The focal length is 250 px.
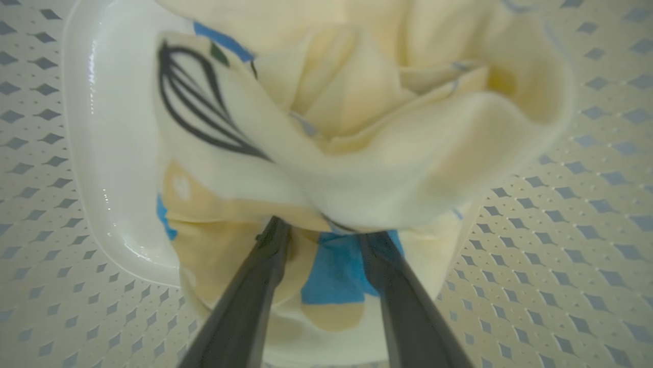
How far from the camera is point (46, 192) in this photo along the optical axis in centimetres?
13.2

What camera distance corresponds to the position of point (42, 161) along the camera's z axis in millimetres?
126
